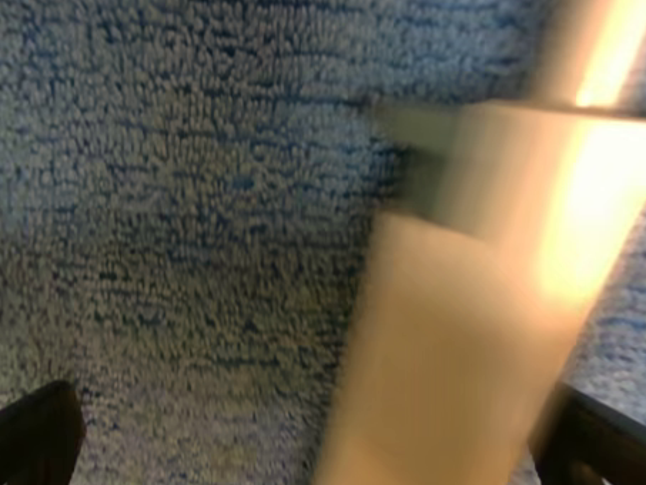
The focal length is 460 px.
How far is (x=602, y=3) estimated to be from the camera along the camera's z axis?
0.241ft

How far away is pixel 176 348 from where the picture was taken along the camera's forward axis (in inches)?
3.70

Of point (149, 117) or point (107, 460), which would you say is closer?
point (149, 117)

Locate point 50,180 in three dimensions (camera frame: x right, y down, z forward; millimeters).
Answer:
(-50, -11, 81)

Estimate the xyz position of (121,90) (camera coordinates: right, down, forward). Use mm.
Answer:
(-34, -26, 76)

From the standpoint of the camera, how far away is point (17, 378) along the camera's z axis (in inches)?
3.76

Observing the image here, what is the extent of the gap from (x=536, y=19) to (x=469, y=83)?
13 millimetres

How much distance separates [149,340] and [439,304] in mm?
58

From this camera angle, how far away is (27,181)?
8.1cm

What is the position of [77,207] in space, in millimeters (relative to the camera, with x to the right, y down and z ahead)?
(-46, -7, 83)

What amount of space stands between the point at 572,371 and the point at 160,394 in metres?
0.09

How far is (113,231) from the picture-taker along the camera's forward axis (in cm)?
8.5

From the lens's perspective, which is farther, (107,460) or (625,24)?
(107,460)

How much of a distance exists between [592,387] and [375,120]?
0.07m

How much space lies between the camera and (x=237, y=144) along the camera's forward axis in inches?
3.15

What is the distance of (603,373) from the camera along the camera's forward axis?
0.10 meters

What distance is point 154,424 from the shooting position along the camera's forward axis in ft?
0.33

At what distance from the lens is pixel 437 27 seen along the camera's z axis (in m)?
0.07

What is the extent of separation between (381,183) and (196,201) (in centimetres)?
3.4

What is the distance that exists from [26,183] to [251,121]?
0.04 meters

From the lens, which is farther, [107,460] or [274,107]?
[107,460]
